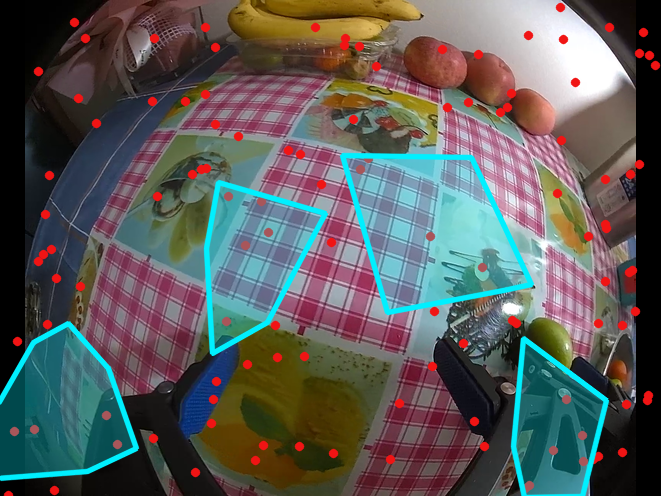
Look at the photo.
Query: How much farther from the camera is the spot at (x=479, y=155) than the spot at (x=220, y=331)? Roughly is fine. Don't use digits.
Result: five centimetres
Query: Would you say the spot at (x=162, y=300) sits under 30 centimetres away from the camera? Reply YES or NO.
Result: YES
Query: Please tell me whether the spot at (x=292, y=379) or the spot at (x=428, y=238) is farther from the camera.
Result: the spot at (x=428, y=238)
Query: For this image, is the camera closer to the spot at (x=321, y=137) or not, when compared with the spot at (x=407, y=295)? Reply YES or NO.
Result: NO
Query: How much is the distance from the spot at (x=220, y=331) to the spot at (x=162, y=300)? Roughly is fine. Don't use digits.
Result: five centimetres
